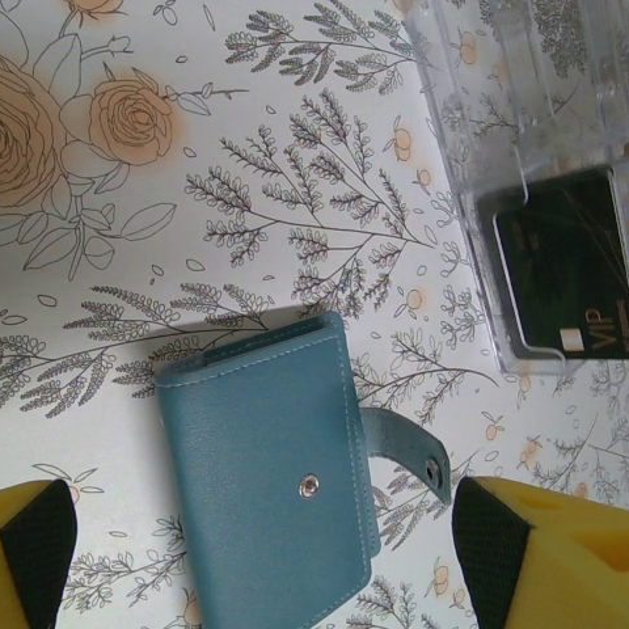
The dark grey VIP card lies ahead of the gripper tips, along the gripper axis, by 14.6 centimeters.
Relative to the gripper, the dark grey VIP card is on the right.
